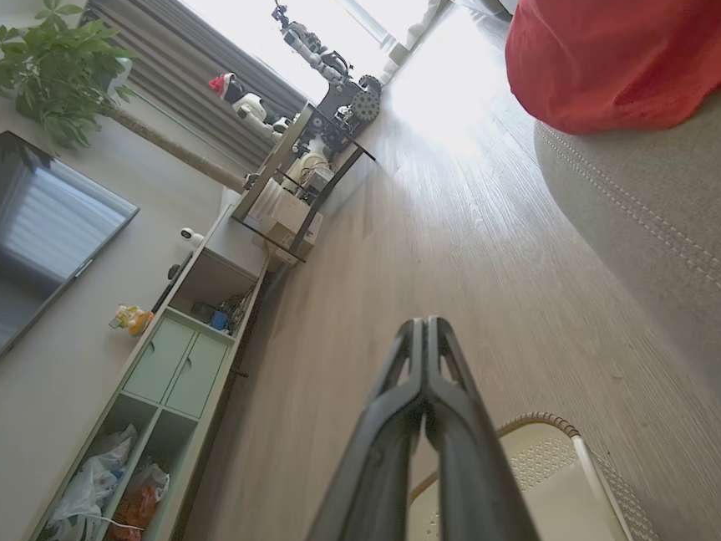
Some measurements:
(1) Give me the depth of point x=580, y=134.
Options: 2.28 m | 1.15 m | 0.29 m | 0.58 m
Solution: 0.29 m
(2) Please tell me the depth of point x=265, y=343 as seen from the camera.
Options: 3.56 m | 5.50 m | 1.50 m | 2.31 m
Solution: 2.31 m
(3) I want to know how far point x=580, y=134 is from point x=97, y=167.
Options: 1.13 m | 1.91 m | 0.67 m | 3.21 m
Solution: 3.21 m
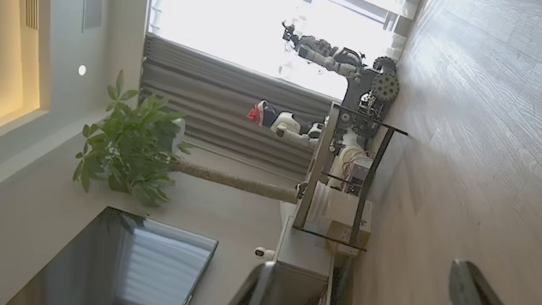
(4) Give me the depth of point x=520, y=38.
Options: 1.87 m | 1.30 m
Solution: 1.30 m
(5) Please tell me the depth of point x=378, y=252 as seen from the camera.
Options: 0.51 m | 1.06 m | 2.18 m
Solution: 2.18 m
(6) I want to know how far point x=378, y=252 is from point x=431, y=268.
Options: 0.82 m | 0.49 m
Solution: 0.82 m
